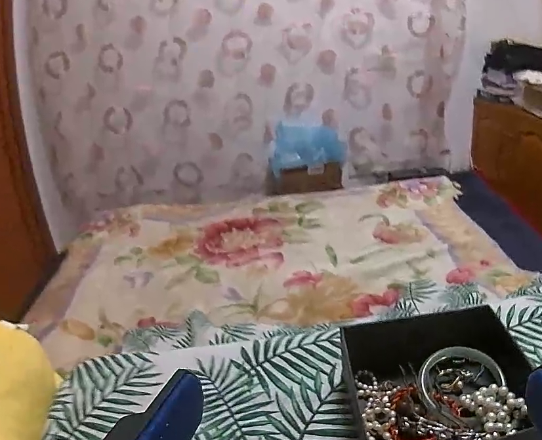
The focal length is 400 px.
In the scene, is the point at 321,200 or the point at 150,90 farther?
the point at 150,90

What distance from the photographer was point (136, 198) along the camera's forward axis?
2140 mm

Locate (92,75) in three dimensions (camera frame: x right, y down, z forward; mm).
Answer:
(-957, -745, 1868)

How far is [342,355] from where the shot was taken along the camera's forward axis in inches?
11.41

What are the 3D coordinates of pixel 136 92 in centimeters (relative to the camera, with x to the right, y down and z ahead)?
(-71.5, -65.2, 193.1)

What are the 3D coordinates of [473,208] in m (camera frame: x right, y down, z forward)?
(0.664, -0.048, 1.220)

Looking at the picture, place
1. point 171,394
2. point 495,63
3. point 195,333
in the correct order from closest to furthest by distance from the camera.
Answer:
point 171,394 → point 195,333 → point 495,63

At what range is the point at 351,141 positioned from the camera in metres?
2.12

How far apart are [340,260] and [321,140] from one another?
112.5 centimetres

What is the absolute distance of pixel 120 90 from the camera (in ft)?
6.29

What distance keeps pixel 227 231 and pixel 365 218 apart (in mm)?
434

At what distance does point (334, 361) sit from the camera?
0.34 m

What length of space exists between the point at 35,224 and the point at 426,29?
78.12 inches

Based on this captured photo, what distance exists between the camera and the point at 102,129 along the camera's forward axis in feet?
6.51

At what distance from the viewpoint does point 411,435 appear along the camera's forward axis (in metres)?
0.24

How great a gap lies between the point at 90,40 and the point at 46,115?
0.46 metres

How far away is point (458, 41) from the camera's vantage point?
1896 millimetres

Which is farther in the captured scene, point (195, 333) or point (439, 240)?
point (439, 240)

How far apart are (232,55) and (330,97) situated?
0.56 meters

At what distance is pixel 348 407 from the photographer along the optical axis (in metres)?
0.29

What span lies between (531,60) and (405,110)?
76.0cm

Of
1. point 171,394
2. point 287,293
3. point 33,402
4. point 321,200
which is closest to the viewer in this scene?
point 171,394
